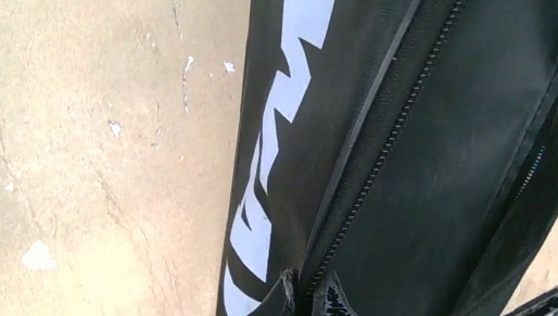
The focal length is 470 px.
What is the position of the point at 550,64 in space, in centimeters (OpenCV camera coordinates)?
(10.9, -3.8, 17.7)

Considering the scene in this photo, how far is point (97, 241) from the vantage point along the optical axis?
278 mm

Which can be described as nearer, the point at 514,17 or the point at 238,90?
the point at 514,17

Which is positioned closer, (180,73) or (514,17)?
(514,17)

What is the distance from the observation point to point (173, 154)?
27.6cm

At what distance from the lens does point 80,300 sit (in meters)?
0.280

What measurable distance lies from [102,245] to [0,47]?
11.5 cm

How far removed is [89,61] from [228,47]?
73 mm

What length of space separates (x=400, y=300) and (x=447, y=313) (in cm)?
2.9

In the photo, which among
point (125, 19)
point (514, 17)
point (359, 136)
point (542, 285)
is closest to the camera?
point (359, 136)

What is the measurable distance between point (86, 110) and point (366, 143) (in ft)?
0.651

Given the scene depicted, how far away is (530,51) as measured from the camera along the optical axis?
0.586 ft

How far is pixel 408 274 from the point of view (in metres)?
0.204

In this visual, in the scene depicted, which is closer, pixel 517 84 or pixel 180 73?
pixel 517 84

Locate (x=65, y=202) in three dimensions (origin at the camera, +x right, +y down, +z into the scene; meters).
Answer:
(-0.117, 0.025, 0.274)

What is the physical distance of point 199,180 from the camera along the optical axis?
279 millimetres

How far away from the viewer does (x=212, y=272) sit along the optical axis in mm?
286

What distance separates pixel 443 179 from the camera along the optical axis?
0.197 metres

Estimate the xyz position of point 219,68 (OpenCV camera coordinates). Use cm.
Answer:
(-3.2, -4.9, 27.3)

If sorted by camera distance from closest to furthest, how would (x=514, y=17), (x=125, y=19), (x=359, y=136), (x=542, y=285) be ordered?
(x=359, y=136) < (x=514, y=17) < (x=125, y=19) < (x=542, y=285)

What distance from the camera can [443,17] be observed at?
0.344ft

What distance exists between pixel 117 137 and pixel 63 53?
5.0cm

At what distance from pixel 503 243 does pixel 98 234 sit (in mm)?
219
